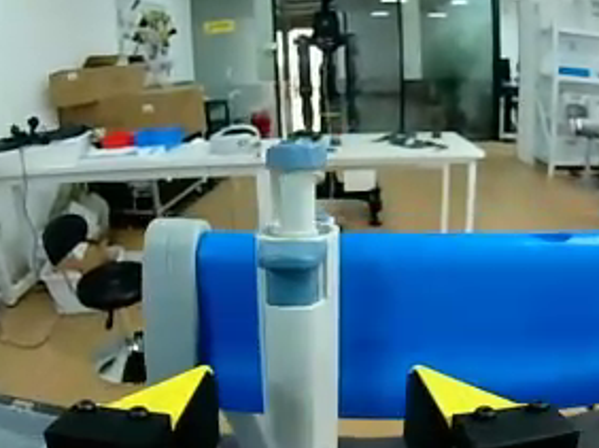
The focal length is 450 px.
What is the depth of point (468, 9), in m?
5.131
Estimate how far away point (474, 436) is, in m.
0.068
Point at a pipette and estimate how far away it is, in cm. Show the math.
Location: (298, 313)
Endpoints: (264, 386), (337, 384)
Span in pixels = √((337 - 264)² + (386 - 384)²) = 73 px
True span ≈ 2.2 cm
Depth = focal length · true span / span in pixels = 450 · 2.2 / 73 = 13.6 cm
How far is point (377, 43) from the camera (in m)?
5.416
